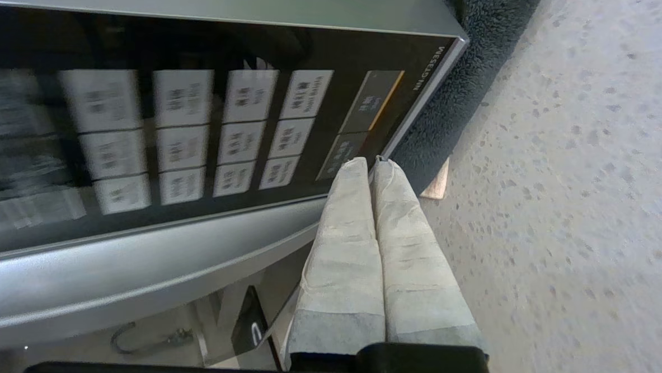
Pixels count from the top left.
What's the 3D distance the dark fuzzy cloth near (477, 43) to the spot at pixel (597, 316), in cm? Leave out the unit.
11.5
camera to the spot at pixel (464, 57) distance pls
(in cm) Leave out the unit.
14.8
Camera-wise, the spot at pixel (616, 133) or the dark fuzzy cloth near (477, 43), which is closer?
spot at pixel (616, 133)
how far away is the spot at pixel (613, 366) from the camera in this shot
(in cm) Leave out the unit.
13.2
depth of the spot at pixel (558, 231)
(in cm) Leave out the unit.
14.1
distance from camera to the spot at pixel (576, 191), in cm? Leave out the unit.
13.3
